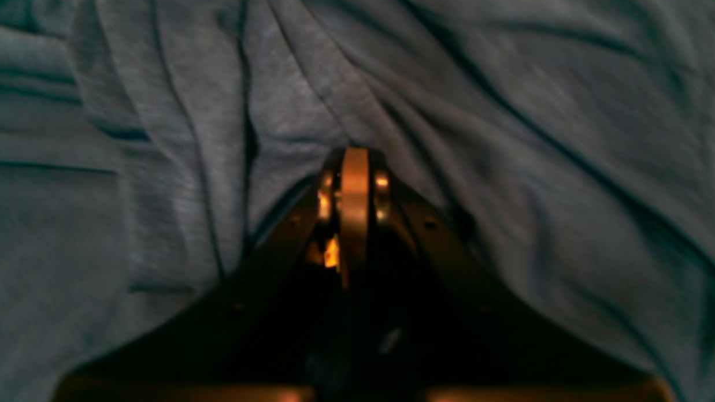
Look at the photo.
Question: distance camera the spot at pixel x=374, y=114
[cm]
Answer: approximately 11 centimetres

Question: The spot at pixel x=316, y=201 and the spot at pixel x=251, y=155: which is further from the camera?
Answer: the spot at pixel x=251, y=155

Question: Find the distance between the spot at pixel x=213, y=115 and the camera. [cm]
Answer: approximately 12 centimetres

